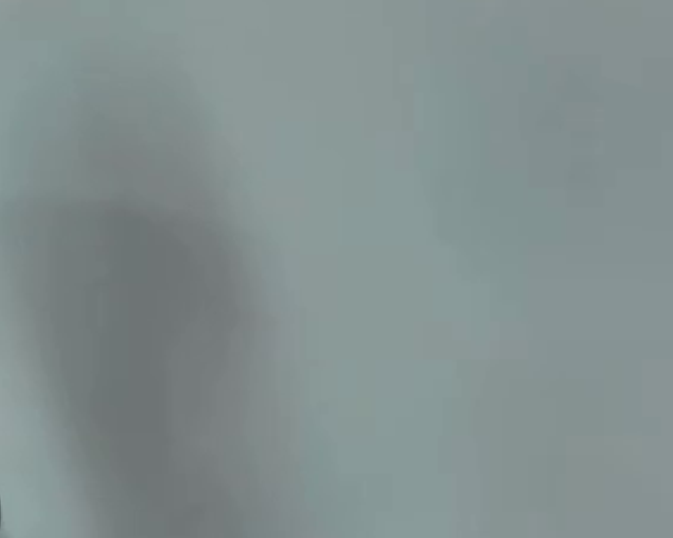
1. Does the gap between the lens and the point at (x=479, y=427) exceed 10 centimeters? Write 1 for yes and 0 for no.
1
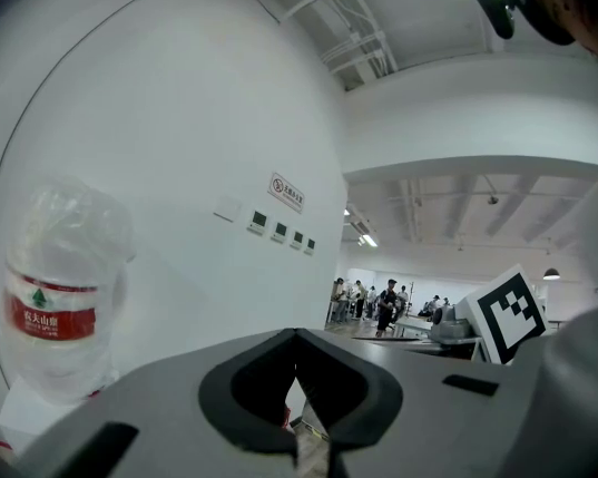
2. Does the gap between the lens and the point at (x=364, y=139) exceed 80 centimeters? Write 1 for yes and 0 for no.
1
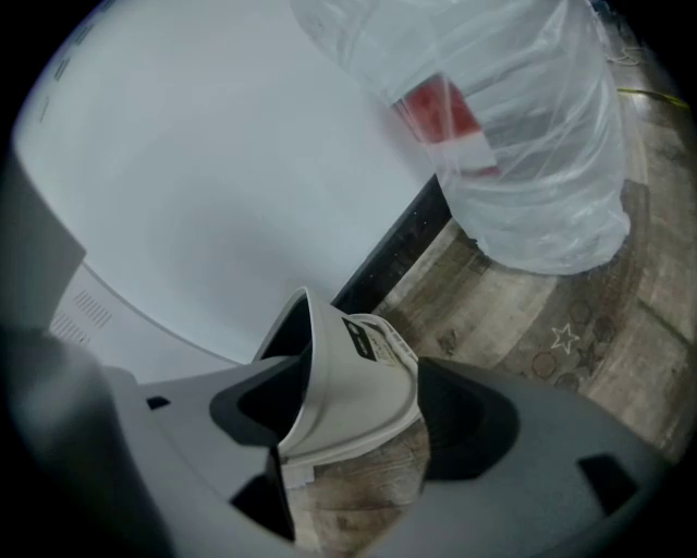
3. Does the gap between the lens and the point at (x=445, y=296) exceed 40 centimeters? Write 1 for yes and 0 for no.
0
